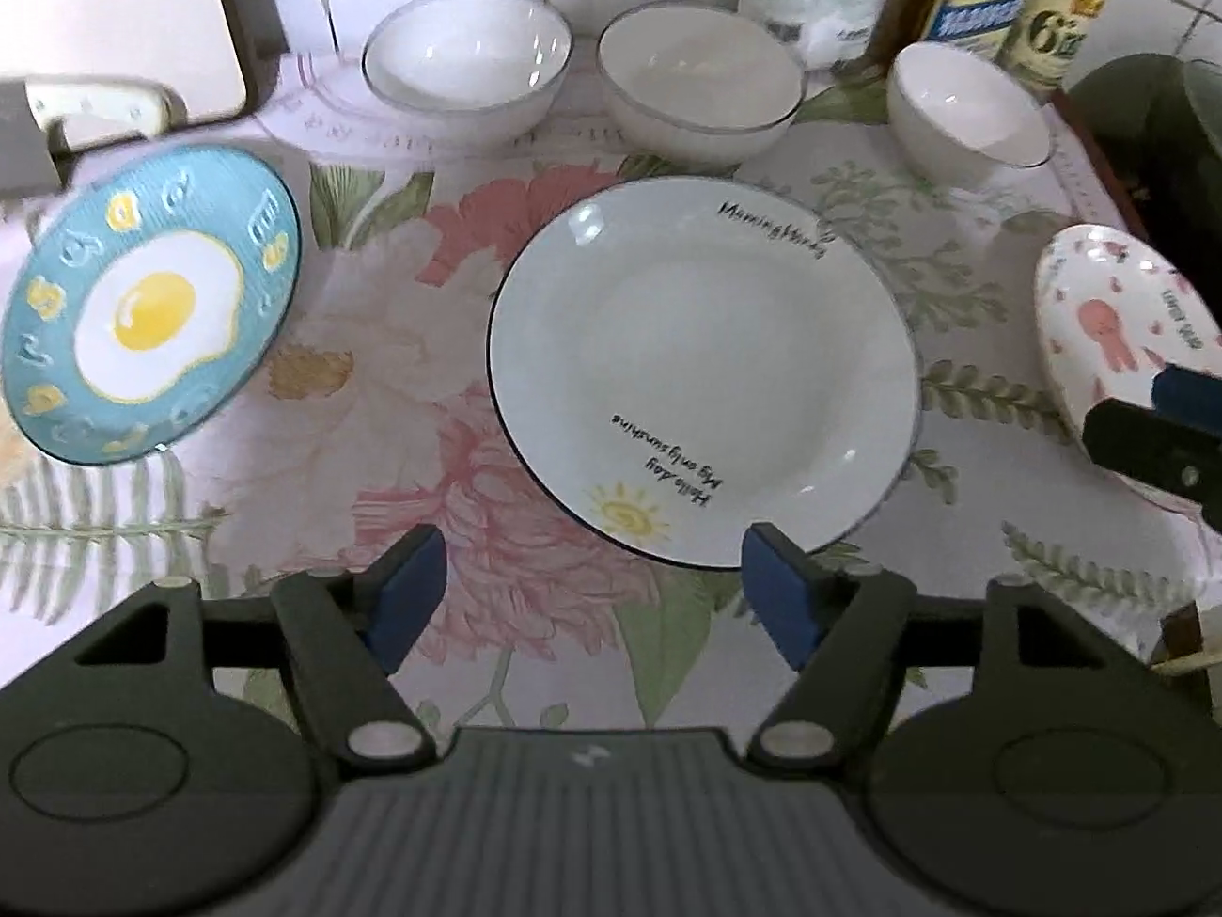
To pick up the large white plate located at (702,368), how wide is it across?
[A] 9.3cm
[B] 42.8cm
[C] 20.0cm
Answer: C
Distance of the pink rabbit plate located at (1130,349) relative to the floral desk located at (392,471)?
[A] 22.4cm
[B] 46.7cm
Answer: B
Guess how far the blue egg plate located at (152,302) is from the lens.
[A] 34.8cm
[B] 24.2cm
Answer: A
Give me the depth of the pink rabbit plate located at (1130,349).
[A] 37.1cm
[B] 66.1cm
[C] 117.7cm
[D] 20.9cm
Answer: A
